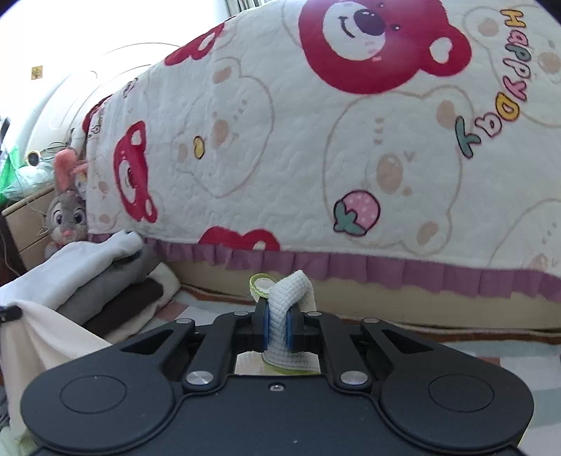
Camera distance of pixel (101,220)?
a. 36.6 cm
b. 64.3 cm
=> b. 64.3 cm
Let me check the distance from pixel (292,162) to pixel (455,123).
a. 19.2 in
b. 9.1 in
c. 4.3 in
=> b. 9.1 in
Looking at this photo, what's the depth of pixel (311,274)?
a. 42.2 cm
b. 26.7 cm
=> a. 42.2 cm
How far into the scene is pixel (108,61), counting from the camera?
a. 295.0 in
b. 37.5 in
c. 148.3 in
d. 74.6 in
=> b. 37.5 in
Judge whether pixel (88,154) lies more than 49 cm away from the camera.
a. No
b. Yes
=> b. Yes
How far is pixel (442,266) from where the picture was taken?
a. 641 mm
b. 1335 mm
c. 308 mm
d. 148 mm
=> c. 308 mm
